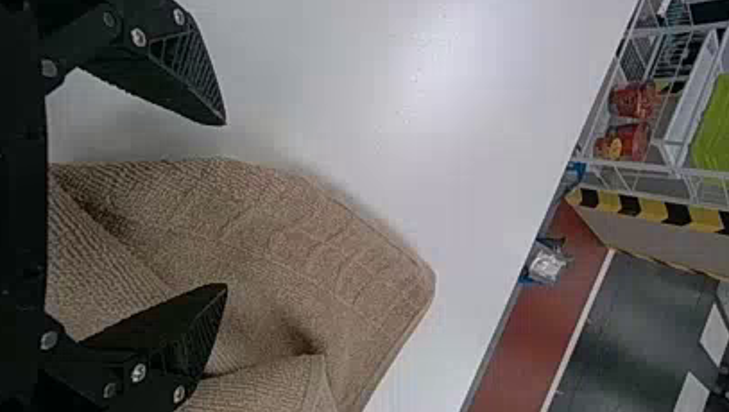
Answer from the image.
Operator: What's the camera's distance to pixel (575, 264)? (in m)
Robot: 2.305
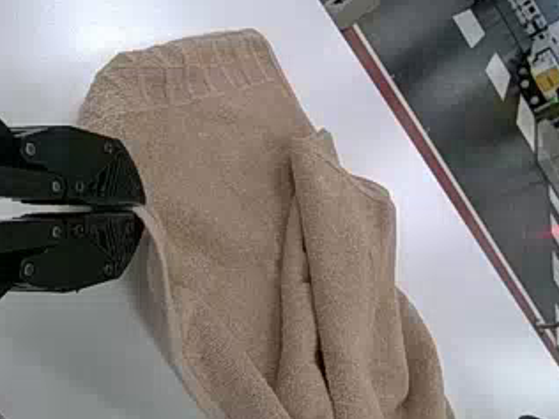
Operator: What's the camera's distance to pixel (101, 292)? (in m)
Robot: 0.229
